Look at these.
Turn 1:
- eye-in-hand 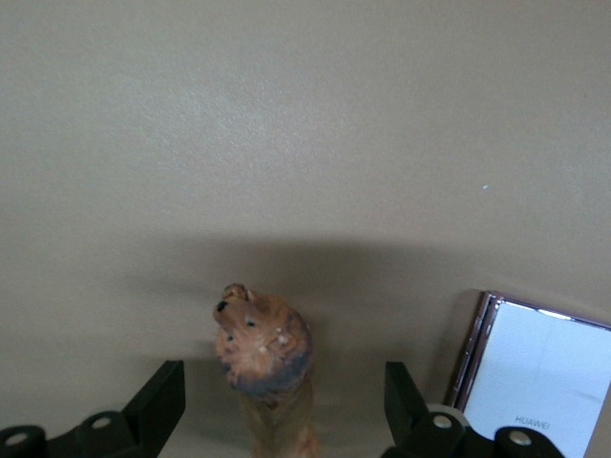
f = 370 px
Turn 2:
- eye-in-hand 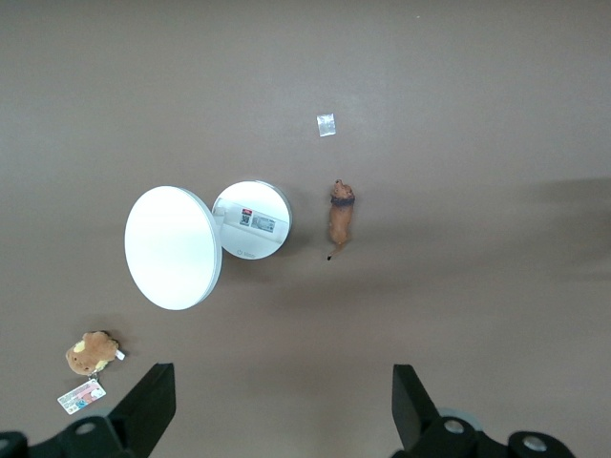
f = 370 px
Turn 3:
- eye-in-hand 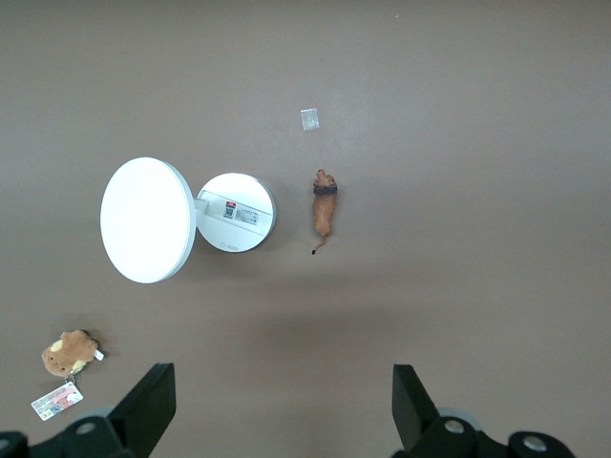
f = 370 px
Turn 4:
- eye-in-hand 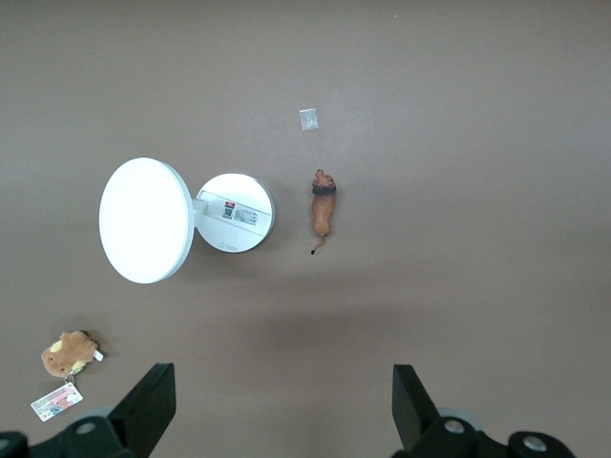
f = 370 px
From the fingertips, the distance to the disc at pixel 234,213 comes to four hundred ten millimetres.
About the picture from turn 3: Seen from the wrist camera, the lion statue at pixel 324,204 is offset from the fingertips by thirty-two millimetres to the right.
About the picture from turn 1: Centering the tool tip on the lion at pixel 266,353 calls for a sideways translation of three millimetres to the left.
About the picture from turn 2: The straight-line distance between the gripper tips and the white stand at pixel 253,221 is four hundred five millimetres.
